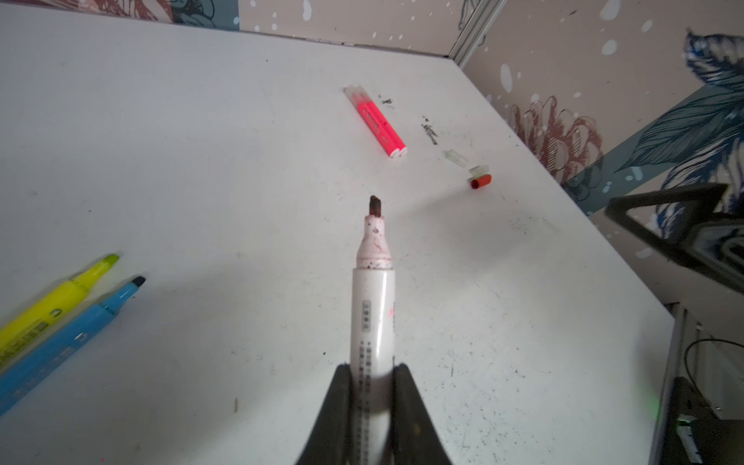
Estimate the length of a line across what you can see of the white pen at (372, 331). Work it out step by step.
Real size: about 1.3 cm
Edge pixels: (351, 331), (394, 331)
Size in the image = 394 - 351 = 43 px
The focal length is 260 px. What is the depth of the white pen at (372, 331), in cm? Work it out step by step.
Depth = focal length * real size / size in the image = 260 * 1.3 / 43 = 7.9 cm
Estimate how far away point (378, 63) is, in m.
0.509
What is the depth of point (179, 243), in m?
0.213
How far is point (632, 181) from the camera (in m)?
0.529
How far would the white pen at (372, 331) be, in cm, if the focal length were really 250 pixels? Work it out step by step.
Depth = focal length * real size / size in the image = 250 * 1.3 / 43 = 7.6 cm
